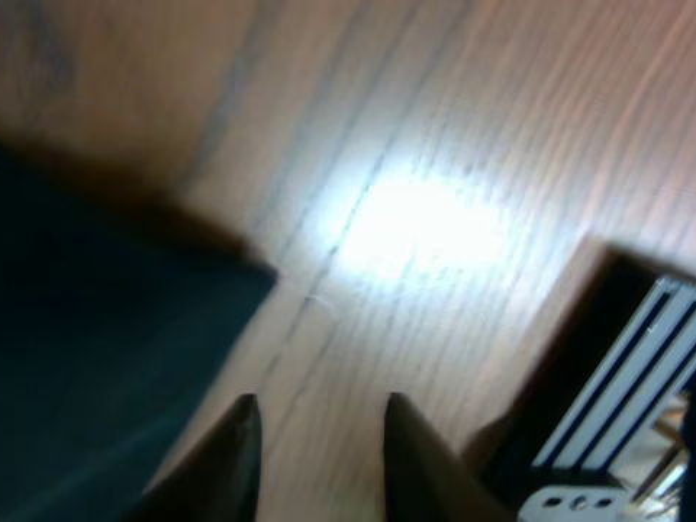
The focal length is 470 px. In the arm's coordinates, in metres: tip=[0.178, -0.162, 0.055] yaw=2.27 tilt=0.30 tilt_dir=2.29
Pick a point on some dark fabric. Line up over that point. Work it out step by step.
Dark fabric: at (52, 326)
Spot straight below the gripper: (263, 284)
Error right in the image ≈ -0.063 m
Error up in the image ≈ -0.003 m
Image right, in the arm's axes = (cos(yaw), sin(yaw)) = (cos(2.27), sin(2.27)) = (-0.644, 0.765)
Image up, in the arm's axes = (-sin(yaw), cos(yaw)) = (-0.765, -0.644)
Move = error right * image right + error up * image up = -0.063 * (-0.644, 0.765) + (-0.003) * (-0.765, -0.644) = (0.043, -0.046) m
Target = tip + move = (0.178, -0.162) + (0.043, -0.046) = (0.221, -0.208) m
Length of the move = sqrt(0.043^2 + (-0.046)^2) = 0.063 m
Already lined up (within 0.02 m)? 0.063 >= 0.02, so no
